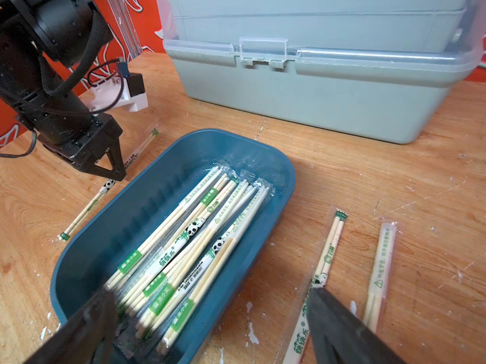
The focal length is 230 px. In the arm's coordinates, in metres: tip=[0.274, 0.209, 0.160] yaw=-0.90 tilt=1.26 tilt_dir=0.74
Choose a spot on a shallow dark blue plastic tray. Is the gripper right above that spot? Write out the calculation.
Shallow dark blue plastic tray: pixel (131, 216)
Spot straight below the gripper: (244, 362)
Offset right in the picture ≈ -0.126 m
Offset up in the picture ≈ 0.133 m
Picture right, in the arm's axes = (cos(yaw), sin(yaw)) = (cos(-0.90), sin(-0.90)) = (0.622, -0.783)
Picture up, in the arm's axes = (-sin(yaw), cos(yaw)) = (0.783, 0.622)
Move = offset right · picture right + offset up · picture up = -0.126 · (0.622, -0.783) + 0.133 · (0.783, 0.622) = (0.026, 0.181) m
Goal = tip + move = (0.274, 0.209) + (0.026, 0.181) = (0.300, 0.390) m
Length of the move = √(0.026² + 0.181²) = 0.183 m
Lined up (within 0.02 m)? 0.183 ≥ 0.02, so no
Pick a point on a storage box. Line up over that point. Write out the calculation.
Storage box: pixel (350, 57)
Spot straight below the gripper: (244, 362)
Offset right in the picture ≈ 0.156 m
Offset up in the picture ≈ 0.241 m
Picture right, in the arm's axes = (cos(yaw), sin(yaw)) = (cos(-0.90), sin(-0.90)) = (0.622, -0.783)
Picture up, in the arm's axes = (-sin(yaw), cos(yaw)) = (0.783, 0.622)
Move = offset right · picture right + offset up · picture up = 0.156 · (0.622, -0.783) + 0.241 · (0.783, 0.622) = (0.286, 0.028) m
Goal = tip + move = (0.274, 0.209) + (0.286, 0.028) = (0.560, 0.237) m
Length of the move = √(0.286² + 0.028²) = 0.287 m
Lined up before the move (within 0.02 m)? 0.287 ≥ 0.02, so no
